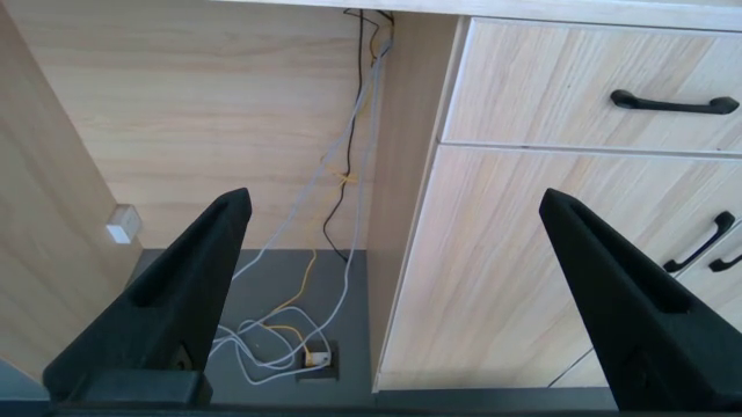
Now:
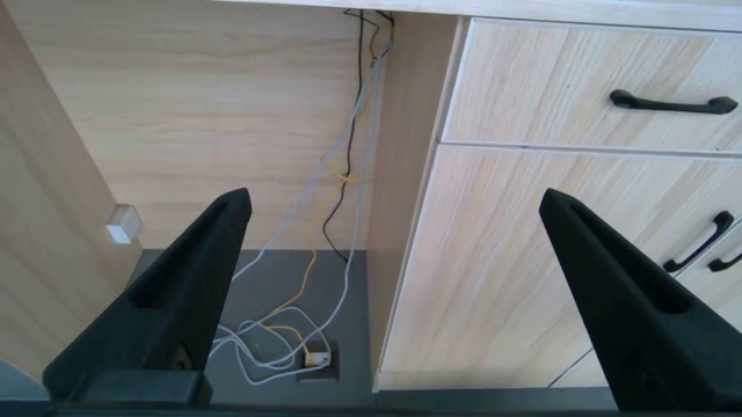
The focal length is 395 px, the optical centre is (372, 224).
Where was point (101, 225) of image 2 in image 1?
[101, 225]
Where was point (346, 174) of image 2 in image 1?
[346, 173]
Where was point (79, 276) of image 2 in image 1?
[79, 276]
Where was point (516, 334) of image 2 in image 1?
[516, 334]
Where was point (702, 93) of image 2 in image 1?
[703, 93]
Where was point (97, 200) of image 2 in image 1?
[97, 200]
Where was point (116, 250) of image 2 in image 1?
[116, 250]
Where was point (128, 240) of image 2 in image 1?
[127, 240]
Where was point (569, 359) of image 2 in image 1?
[570, 359]
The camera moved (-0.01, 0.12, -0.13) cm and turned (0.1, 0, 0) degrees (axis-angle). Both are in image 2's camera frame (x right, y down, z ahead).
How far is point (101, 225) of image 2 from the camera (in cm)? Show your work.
In image 1: (101, 225)
Lens distortion: small
Without the rotation = (101, 225) rotated by (-0.1, 0, 0) degrees = (101, 226)
Disparity in y = 226 - 225 = 1 px, too small to triangulate
Depth by eye ≈ 104.2 cm
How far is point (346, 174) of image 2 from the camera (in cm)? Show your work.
In image 1: (346, 173)
Lens distortion: small
Without the rotation = (346, 173) rotated by (-0.1, 0, 0) degrees = (346, 174)
Disparity in x = 346 - 346 = 0 px, too small to triangulate
Depth by eye ≈ 107.1 cm
